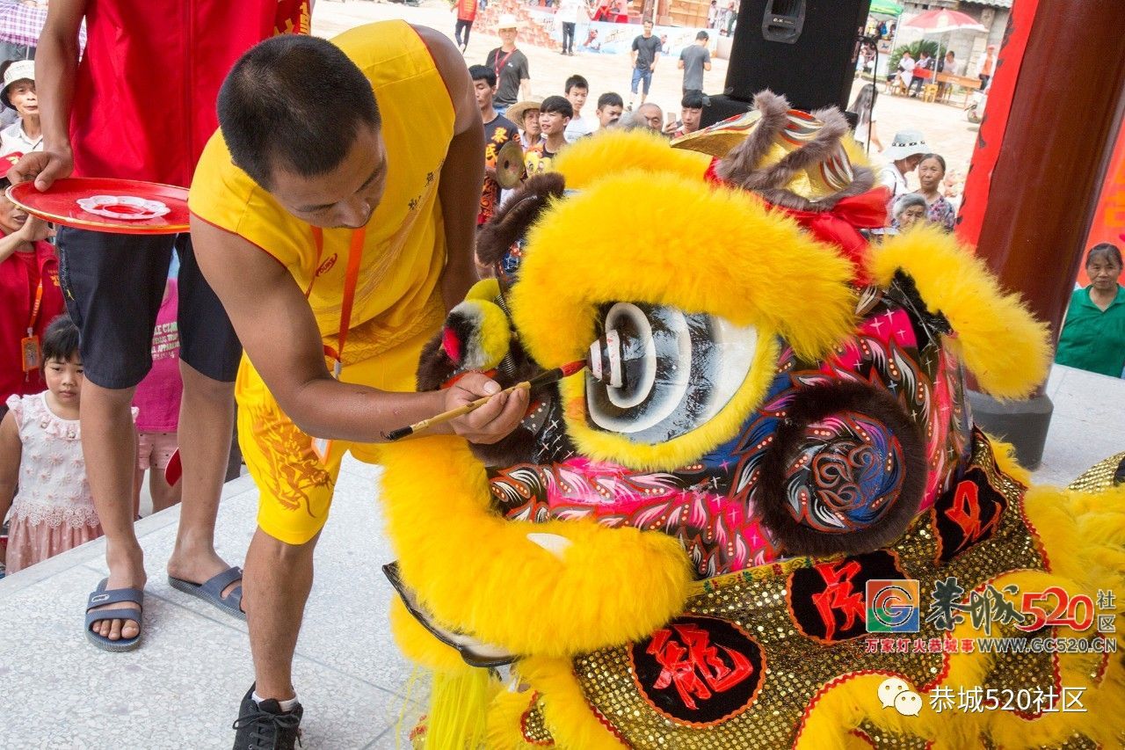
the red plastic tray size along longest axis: 0.33 meters.
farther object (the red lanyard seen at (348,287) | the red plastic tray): The red plastic tray.
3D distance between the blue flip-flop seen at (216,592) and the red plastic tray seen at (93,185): 0.85 meters.
